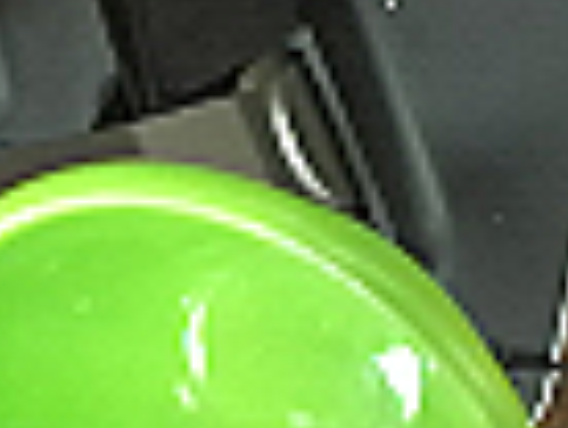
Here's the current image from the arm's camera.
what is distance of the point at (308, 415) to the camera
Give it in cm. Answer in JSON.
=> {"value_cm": 16.2}
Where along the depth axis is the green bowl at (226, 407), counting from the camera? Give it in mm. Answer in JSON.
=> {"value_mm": 170}
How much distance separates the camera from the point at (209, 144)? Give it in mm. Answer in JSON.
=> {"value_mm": 406}
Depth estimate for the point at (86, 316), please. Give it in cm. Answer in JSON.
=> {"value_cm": 16.4}
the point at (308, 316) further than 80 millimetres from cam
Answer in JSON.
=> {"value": true}
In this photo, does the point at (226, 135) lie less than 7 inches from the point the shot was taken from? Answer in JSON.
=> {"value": false}
